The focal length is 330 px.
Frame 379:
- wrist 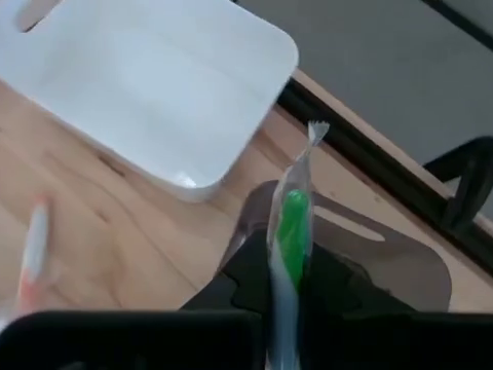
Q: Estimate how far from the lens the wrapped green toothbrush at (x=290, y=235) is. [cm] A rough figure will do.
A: 9 centimetres
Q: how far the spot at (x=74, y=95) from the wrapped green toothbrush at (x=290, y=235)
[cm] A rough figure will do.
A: 28 centimetres
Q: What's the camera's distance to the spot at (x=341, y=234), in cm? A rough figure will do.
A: 29 centimetres
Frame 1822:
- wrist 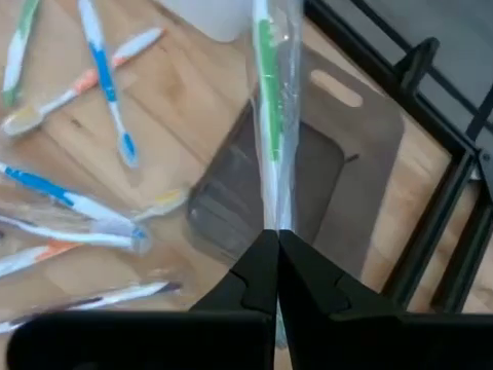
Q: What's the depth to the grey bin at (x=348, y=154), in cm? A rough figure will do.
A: 37 centimetres
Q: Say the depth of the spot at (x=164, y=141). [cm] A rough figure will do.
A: 31 centimetres
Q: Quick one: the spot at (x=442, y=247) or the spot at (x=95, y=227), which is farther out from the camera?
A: the spot at (x=442, y=247)
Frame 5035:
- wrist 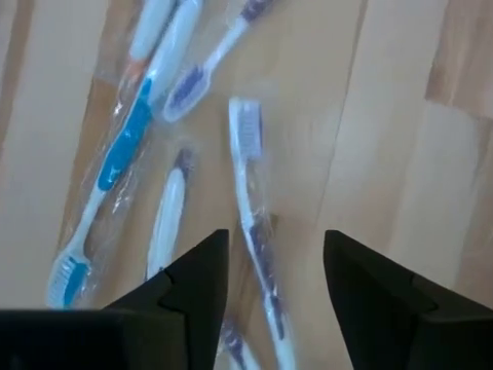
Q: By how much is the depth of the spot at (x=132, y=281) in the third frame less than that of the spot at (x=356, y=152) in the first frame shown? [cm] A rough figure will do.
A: 12 centimetres
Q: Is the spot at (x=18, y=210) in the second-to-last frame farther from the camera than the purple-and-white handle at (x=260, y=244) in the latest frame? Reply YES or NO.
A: YES
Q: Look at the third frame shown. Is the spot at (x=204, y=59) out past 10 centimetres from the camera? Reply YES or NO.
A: YES
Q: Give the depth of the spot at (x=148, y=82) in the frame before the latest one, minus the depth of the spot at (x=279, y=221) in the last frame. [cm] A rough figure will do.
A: 15 centimetres
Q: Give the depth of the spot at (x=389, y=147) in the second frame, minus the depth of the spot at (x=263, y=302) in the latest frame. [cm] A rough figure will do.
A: 22 centimetres
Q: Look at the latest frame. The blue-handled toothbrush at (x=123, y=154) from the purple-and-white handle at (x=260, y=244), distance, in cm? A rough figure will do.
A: 8 centimetres
